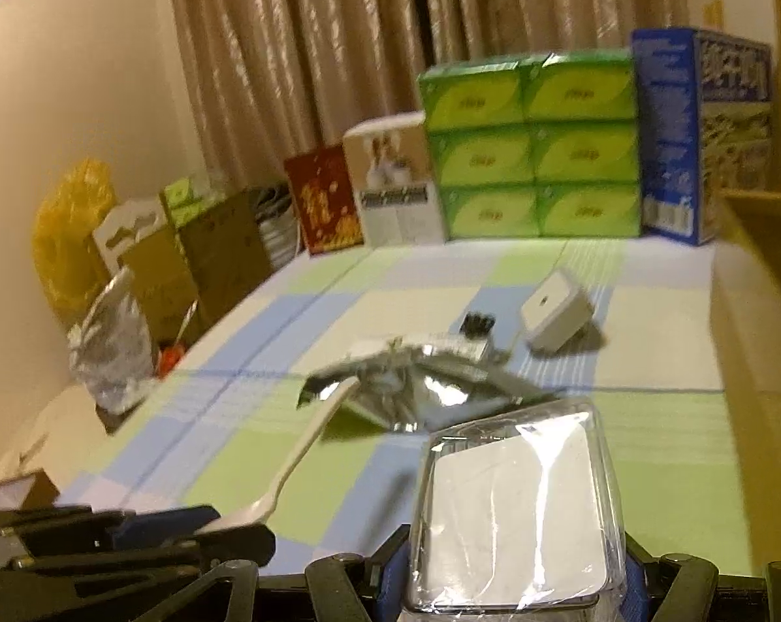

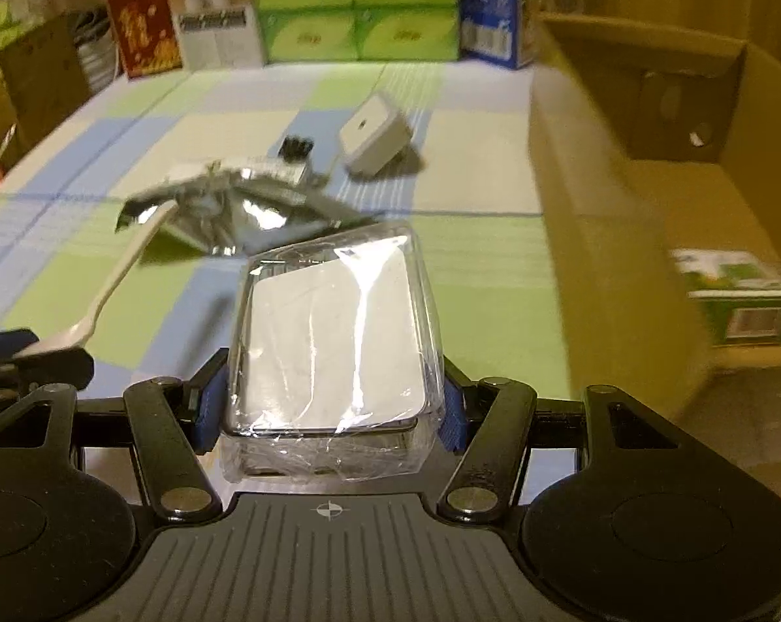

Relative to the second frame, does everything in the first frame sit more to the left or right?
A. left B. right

B

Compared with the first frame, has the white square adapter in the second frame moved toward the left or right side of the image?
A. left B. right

A

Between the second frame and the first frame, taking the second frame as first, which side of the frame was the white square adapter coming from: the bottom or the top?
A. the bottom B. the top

B

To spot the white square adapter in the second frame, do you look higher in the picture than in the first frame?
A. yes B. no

A

